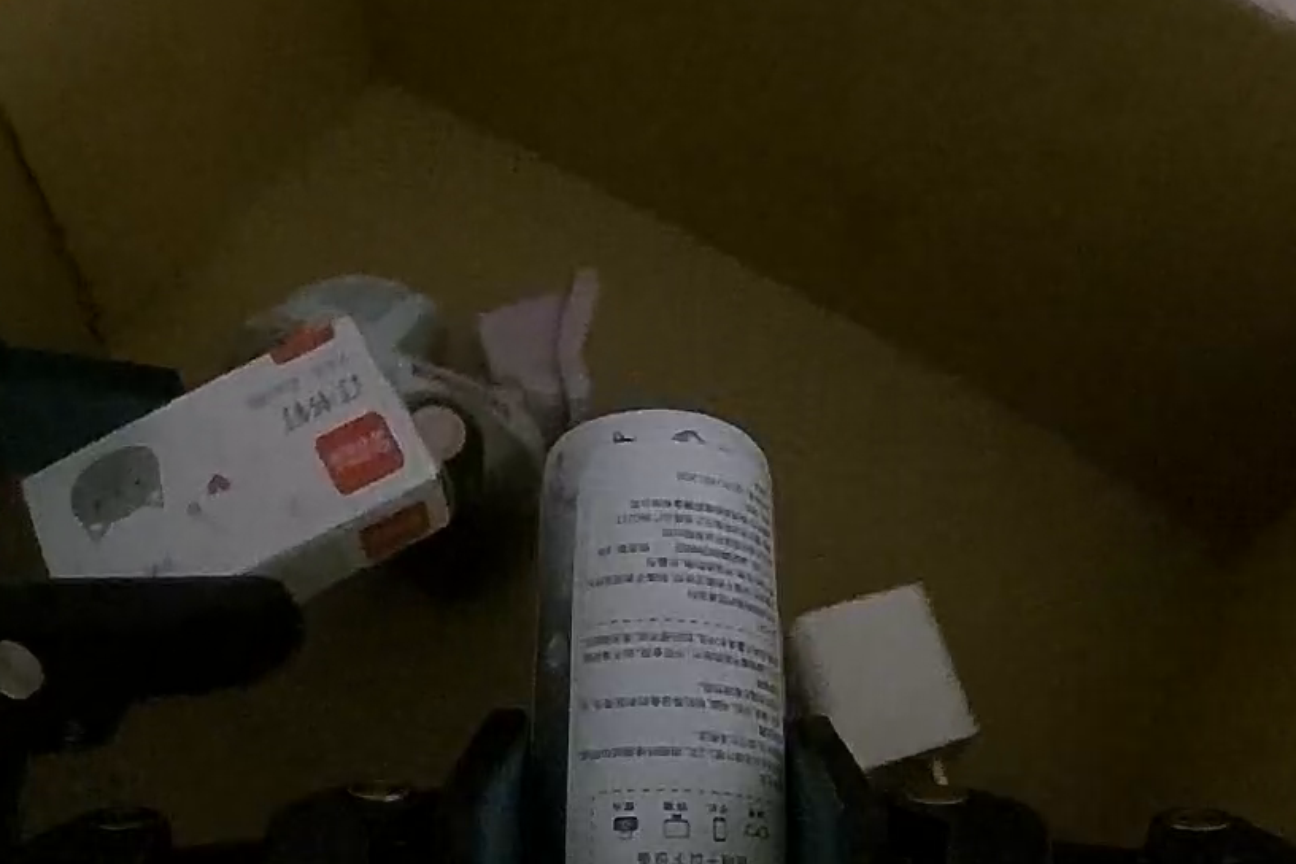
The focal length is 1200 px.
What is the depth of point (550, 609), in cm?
14.1
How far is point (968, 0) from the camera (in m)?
0.174
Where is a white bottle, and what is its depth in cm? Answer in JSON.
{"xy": [655, 791], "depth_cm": 12.4}
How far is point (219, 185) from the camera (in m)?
0.251
